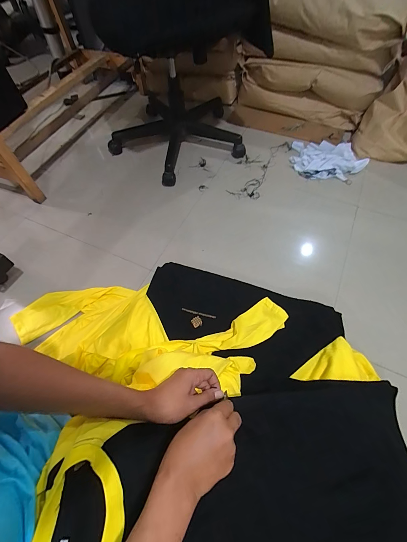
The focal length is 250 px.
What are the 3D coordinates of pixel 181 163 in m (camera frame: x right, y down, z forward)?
(-0.103, -0.501, 1.153)

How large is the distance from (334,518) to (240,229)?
776 mm

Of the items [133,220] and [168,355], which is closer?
[168,355]

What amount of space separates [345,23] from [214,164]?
68.2 cm

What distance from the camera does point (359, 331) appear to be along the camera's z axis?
0.956m

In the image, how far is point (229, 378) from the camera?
558mm

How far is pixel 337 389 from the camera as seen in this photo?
532 millimetres

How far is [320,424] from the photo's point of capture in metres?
0.491

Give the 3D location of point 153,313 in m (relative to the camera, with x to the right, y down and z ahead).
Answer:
(-0.134, 0.116, 0.672)

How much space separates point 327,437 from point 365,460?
4.05 inches

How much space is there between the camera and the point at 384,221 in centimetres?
94.1

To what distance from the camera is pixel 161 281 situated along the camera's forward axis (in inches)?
30.40

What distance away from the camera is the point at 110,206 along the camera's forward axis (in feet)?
3.420

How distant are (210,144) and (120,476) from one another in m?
1.242

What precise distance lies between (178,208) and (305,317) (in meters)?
0.635

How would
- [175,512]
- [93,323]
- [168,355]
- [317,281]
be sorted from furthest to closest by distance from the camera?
[317,281] → [93,323] → [168,355] → [175,512]

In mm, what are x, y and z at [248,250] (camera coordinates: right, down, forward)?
(163, -74, 896)

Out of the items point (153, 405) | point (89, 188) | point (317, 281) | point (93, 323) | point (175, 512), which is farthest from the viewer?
point (89, 188)

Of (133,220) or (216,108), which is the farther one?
(216,108)

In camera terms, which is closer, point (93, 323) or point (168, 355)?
point (168, 355)

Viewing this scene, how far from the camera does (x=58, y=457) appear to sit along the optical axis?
335mm

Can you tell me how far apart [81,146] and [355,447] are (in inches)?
60.29

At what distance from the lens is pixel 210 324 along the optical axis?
0.684m
